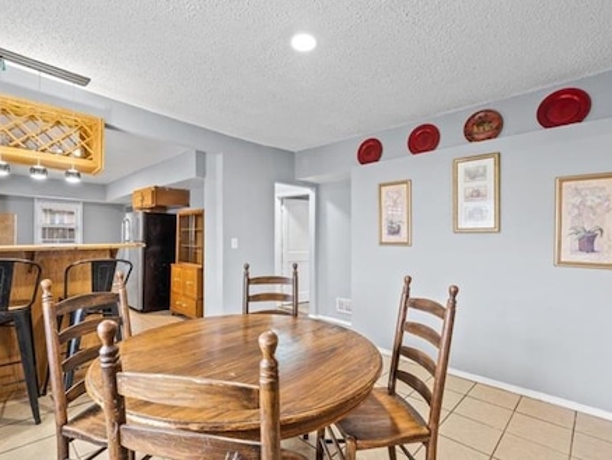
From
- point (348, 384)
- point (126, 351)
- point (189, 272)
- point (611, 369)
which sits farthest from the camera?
point (189, 272)

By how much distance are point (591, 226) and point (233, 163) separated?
3.43m

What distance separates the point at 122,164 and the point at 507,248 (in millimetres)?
5400

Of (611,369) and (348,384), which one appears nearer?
(348,384)

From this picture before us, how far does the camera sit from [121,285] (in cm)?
182

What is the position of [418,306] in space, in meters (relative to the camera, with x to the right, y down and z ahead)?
(0.57, 0.39, 1.71)

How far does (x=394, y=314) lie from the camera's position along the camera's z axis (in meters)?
3.47

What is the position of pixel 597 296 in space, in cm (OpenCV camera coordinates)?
(206, 47, 236)

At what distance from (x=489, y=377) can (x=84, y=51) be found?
390cm

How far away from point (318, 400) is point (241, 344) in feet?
2.06

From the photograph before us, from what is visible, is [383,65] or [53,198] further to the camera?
[53,198]

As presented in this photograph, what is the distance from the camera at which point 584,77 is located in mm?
2517

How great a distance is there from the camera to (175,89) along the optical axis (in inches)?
108

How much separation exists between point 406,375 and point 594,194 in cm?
196

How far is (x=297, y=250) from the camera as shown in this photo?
5953mm

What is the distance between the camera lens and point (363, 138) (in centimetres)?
395

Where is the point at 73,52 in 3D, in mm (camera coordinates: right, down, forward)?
(-1508, -1146, 2203)

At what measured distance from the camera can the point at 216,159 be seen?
4008 millimetres

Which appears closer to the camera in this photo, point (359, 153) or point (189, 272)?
point (359, 153)

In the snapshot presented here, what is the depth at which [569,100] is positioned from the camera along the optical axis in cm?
259

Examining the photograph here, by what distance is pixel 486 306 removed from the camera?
113 inches

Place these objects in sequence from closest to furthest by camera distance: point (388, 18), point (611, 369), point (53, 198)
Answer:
point (388, 18) < point (611, 369) < point (53, 198)

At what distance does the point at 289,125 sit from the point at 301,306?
3.45 metres
